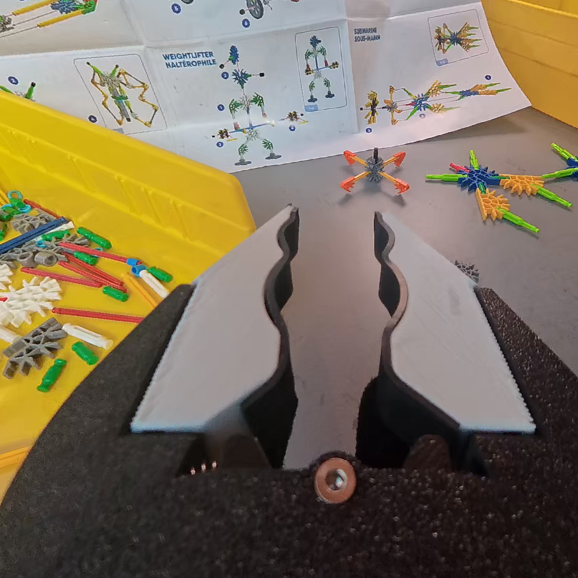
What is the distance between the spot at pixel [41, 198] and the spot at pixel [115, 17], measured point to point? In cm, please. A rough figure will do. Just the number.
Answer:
16
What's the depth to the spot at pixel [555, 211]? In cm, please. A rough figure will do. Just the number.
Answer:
27
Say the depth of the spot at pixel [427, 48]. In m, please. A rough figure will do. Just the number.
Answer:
0.36
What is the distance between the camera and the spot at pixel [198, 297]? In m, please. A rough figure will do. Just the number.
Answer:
0.10
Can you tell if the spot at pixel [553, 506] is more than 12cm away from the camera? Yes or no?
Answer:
No
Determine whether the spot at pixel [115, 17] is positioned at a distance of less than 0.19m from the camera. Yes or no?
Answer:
No
